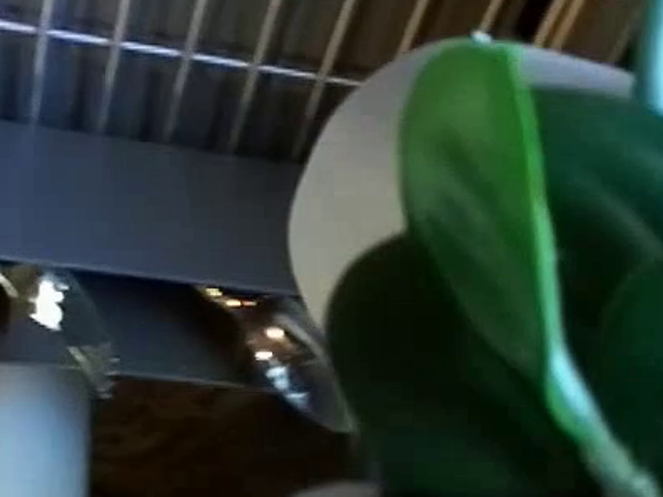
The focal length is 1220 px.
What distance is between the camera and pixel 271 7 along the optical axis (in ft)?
1.72

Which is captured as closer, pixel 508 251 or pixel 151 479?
pixel 508 251

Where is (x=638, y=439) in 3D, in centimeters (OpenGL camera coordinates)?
(3.3, -2.1, -13.7)

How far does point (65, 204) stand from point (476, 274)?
37.7 cm

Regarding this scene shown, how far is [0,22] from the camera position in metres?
0.51

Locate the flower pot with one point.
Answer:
(339, 182)

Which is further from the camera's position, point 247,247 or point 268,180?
point 268,180

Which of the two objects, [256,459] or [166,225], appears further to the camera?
[256,459]

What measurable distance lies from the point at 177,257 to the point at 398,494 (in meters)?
0.36

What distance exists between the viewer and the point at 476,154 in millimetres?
141

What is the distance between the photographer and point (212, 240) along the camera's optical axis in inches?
19.94

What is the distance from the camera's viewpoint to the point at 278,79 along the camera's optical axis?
21.63 inches

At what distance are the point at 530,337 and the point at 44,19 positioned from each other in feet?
1.36

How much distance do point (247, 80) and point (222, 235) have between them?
7.7 centimetres

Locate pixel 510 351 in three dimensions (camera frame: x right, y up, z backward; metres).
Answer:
(0.020, -0.012, -0.138)

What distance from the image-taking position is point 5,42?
0.52m

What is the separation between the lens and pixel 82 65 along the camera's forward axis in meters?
0.53

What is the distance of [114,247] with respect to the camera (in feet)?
1.57
